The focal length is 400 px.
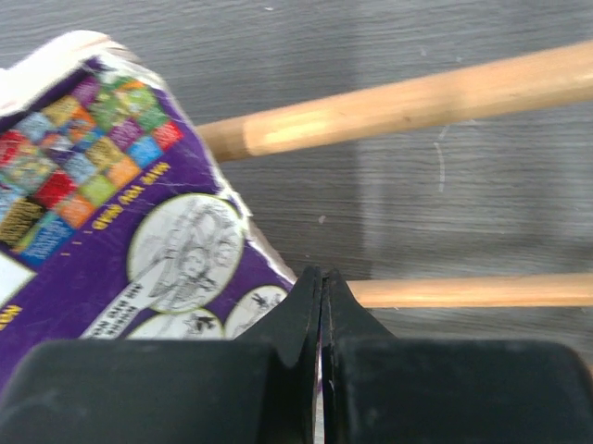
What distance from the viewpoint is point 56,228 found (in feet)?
0.400

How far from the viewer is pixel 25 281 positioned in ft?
0.390

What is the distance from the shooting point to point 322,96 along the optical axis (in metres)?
0.258

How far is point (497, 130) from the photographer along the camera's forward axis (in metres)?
0.215

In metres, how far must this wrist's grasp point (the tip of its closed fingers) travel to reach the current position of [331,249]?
0.120

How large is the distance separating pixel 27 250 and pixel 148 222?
0.109 ft

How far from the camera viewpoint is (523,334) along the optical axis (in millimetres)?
221

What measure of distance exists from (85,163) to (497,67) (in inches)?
4.73

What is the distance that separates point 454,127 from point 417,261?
8.3 centimetres

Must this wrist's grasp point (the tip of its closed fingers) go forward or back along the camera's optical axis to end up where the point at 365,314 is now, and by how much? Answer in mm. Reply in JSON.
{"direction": "back", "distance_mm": 54}

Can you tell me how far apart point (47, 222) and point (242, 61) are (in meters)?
0.199

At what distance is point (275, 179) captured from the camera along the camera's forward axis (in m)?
0.281

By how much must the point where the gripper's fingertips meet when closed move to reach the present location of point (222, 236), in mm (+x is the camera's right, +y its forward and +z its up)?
(-36, 1, 15)

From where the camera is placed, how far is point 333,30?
0.821 ft

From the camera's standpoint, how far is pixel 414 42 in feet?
0.753

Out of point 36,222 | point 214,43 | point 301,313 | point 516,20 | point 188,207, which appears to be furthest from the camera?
point 214,43

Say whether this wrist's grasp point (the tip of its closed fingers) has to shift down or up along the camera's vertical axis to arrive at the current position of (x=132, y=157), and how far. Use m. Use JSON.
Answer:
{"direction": "up", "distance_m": 0.040}

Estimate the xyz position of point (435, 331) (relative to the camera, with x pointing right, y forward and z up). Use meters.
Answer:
(0.088, 0.244, -0.069)

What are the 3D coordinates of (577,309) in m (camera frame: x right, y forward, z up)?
(0.155, 0.207, -0.048)

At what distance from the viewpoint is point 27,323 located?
121 mm

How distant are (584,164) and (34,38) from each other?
43.6cm

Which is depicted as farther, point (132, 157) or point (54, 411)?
point (132, 157)

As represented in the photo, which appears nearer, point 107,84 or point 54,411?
point 54,411

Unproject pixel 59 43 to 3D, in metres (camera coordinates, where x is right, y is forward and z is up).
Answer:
(-0.066, 0.119, 0.050)

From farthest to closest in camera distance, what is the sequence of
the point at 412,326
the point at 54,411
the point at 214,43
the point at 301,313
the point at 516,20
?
1. the point at 214,43
2. the point at 412,326
3. the point at 516,20
4. the point at 301,313
5. the point at 54,411

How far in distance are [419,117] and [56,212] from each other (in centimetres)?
10.9

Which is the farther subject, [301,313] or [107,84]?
[107,84]
